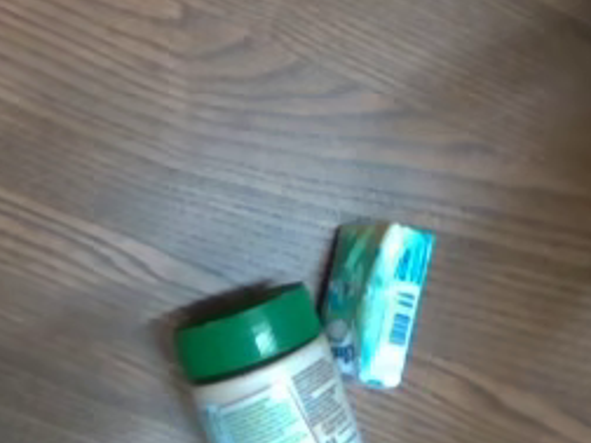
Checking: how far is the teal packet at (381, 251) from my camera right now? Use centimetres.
35.5 centimetres
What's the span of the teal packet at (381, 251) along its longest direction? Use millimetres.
72 millimetres
